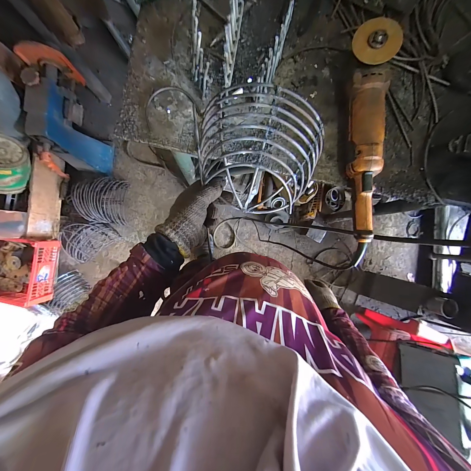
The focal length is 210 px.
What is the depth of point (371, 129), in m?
0.36
